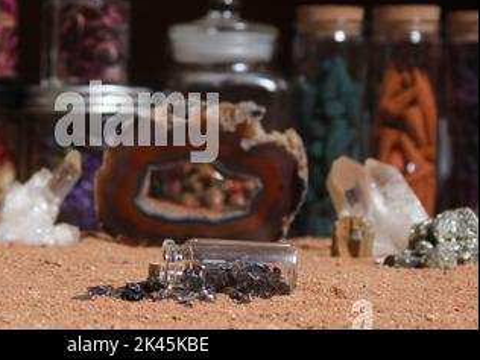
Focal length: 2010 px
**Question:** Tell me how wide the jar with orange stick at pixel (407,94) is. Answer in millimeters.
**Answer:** 31 mm.

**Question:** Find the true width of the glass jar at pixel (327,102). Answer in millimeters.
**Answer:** 35 mm.

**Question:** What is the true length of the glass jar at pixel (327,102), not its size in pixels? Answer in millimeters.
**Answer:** 121 mm.

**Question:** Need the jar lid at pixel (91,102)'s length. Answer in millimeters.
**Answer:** 64 mm.

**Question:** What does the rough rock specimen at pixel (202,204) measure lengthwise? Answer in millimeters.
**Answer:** 105 mm.

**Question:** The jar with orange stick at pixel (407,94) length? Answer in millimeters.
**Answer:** 109 mm.

